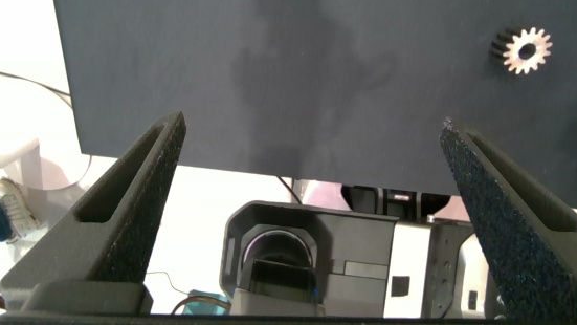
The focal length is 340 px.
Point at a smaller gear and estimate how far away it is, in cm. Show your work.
Location: (520, 45)
Opposite edges: (520, 29), (522, 72)
Size in the image = sqrt((522 - 520)^2 + (72 - 29)^2) = 43 px
True size: about 4.0 cm
Depth = focal length * true size / size in the image = 340 * 4.0 / 43 = 31.6 cm
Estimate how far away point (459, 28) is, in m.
0.326
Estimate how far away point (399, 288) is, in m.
0.464
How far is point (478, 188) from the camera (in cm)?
10.0
